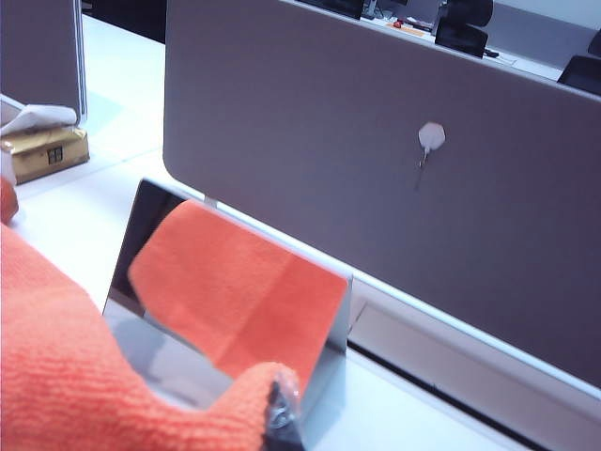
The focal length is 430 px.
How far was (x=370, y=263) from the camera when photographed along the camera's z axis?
0.627 meters

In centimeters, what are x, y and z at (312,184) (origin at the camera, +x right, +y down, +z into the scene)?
(0.9, -5.7, 61.6)

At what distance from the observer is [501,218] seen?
51.2 centimetres

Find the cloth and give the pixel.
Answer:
[56, 377]

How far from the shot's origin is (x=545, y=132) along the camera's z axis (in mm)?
455

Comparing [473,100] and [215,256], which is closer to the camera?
[215,256]

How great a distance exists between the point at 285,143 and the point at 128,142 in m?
0.422

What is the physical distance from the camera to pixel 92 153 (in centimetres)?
80.0

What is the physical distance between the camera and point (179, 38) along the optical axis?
2.024 feet

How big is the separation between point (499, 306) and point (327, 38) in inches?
15.96

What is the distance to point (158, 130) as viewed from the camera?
0.948 m

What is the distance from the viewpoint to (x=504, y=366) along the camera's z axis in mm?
571

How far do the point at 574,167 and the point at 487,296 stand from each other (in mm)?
193

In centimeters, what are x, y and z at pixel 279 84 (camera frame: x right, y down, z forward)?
(-3.6, -18.8, 57.5)

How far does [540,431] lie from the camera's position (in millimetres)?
497

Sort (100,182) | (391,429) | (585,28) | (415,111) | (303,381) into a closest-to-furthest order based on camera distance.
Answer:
(303,381) → (391,429) → (415,111) → (100,182) → (585,28)

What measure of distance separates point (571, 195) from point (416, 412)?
0.964 feet

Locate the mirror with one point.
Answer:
(174,348)

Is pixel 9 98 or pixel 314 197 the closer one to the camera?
pixel 314 197
